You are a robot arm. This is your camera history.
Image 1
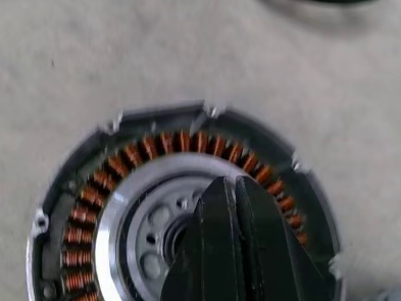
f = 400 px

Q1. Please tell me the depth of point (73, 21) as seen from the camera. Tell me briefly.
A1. Point (73, 21) sits about 15.7 cm away.

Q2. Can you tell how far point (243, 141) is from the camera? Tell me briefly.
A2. Approximately 12.3 cm.

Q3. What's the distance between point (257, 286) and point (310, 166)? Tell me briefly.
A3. It's about 10.1 cm.

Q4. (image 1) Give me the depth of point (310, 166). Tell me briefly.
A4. About 15.9 cm.

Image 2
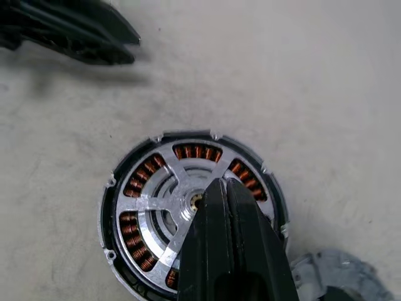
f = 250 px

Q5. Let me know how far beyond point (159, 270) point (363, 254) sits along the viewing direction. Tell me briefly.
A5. 4.2 cm behind.

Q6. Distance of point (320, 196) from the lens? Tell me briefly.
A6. It's about 15.7 cm away.

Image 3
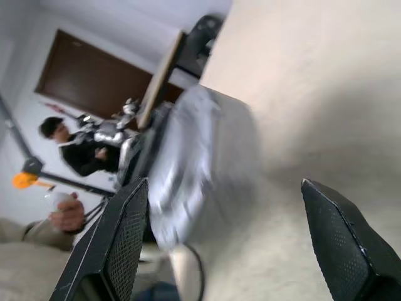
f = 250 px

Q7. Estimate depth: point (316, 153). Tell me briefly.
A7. 19.0 cm, roughly.

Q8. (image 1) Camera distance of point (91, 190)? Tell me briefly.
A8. About 10.9 cm.

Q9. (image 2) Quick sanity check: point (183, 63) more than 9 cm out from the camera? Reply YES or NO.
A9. YES.

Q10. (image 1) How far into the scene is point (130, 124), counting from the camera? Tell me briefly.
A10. Depth: 12.8 cm.

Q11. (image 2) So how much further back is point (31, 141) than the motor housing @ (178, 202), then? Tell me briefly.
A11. 3.7 cm, approximately.

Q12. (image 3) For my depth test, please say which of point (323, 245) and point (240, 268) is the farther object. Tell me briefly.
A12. It's point (240, 268).

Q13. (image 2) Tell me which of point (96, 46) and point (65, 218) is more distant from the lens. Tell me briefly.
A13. Point (96, 46), I'd say.

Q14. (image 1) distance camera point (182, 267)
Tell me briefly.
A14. It's about 7.1 cm away.

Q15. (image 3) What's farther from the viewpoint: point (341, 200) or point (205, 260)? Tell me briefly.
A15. Point (205, 260) is the more distant one.

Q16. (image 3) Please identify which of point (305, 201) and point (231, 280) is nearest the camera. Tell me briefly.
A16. It's point (305, 201).

